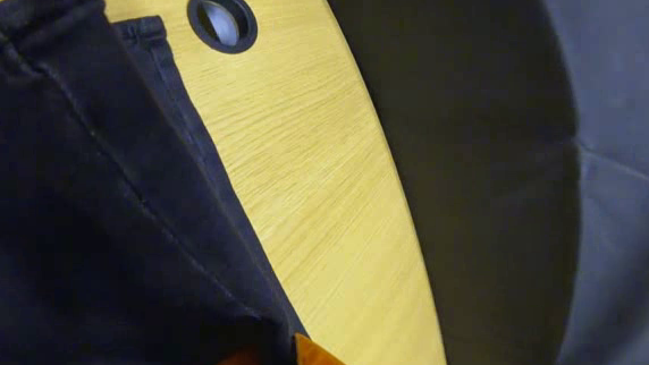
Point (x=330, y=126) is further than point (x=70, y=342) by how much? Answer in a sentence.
The depth of point (x=330, y=126) exceeds that of point (x=70, y=342) by 20.3cm.
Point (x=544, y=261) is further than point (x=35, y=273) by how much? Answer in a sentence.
The depth of point (x=544, y=261) exceeds that of point (x=35, y=273) by 17.9cm.
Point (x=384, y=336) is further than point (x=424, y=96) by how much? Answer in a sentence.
The depth of point (x=384, y=336) exceeds that of point (x=424, y=96) by 7.2cm.
